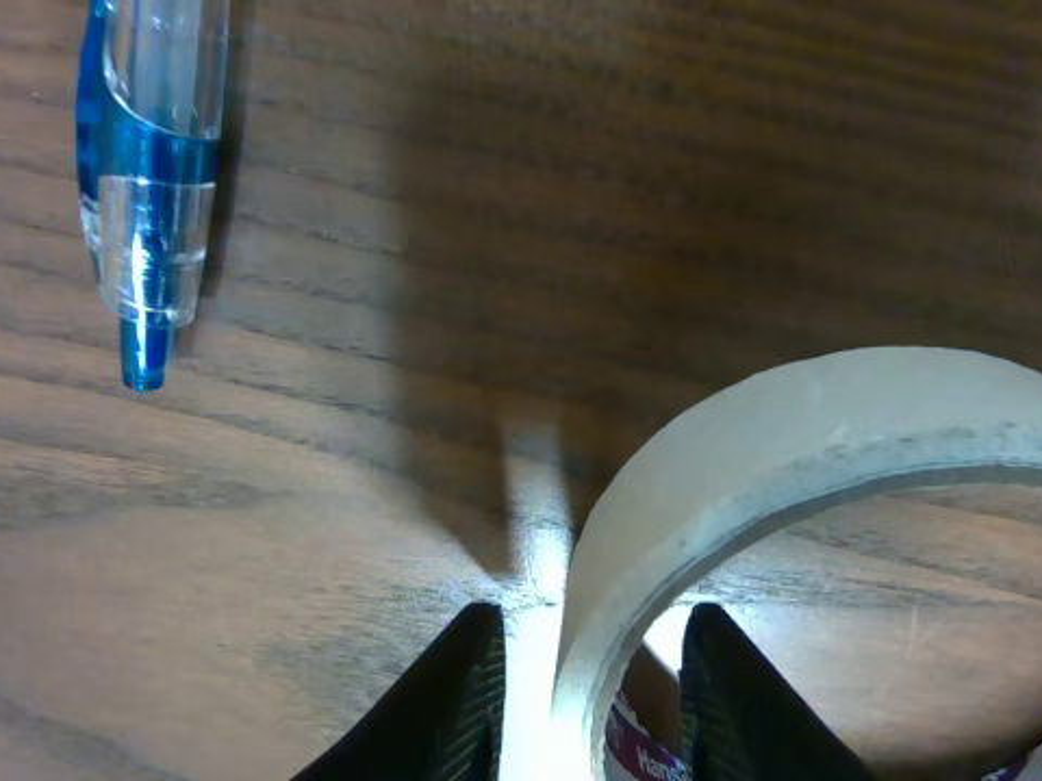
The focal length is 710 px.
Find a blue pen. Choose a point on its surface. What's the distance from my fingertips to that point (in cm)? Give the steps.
Where the fingertips would meet: pixel (578, 640), depth ≈ 9.5 cm
Blue pen: pixel (150, 94), depth ≈ 7.4 cm
Ahead = object depth - fingertip depth = 7.4 - 9.5 = -2.1 cm
Right of the fingertips ≈ -4.5 cm
Down from the fingertips ≈ -6.5 cm
Straight-line distance = sqrt(ahead^2 + right^2 + down^2) = sqrt((-2.1)^2 + (-4.5)^2 + (-6.5)^2) = 8.2 cm
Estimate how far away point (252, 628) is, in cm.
11.1
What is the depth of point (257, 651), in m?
0.113
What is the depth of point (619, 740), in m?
0.104
